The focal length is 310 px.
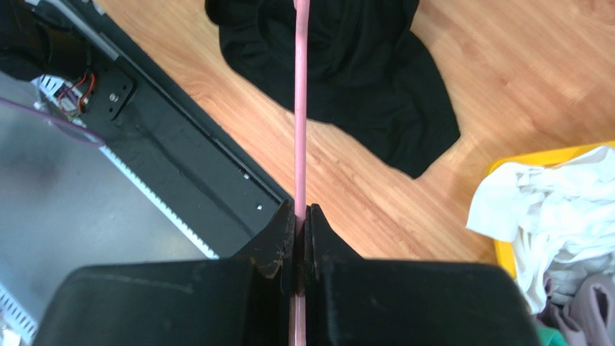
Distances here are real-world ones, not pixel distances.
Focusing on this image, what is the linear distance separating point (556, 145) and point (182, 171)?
17.69 inches

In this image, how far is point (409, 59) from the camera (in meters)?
0.333

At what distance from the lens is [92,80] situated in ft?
1.433

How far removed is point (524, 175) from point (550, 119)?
0.318ft

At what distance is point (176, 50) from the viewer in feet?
1.368

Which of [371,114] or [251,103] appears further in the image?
[251,103]

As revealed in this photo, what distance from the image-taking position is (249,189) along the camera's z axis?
0.412 meters

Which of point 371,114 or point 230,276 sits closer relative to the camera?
point 230,276

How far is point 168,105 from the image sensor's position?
42.8 centimetres

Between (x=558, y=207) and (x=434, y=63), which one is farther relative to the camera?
(x=434, y=63)

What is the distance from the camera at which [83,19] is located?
1.483 ft

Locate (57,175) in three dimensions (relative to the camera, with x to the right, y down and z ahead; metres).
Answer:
(-0.390, 0.006, 0.485)

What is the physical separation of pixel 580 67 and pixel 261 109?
1.136 feet

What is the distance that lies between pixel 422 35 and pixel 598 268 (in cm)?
30.3

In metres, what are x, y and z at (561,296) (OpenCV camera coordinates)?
(0.269, 0.130, 0.320)

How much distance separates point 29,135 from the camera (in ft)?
1.610

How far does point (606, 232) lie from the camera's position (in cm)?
25.8

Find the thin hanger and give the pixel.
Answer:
[300, 144]
